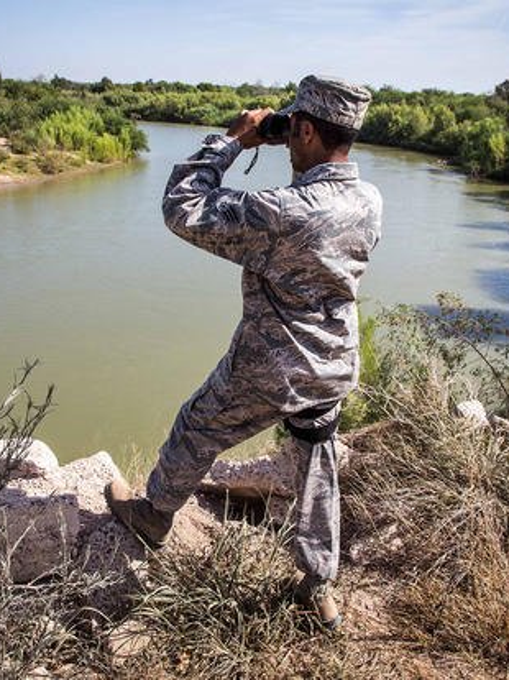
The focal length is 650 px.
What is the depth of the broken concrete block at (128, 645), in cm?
159.0
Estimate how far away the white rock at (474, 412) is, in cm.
271.5
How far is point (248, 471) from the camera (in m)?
2.361
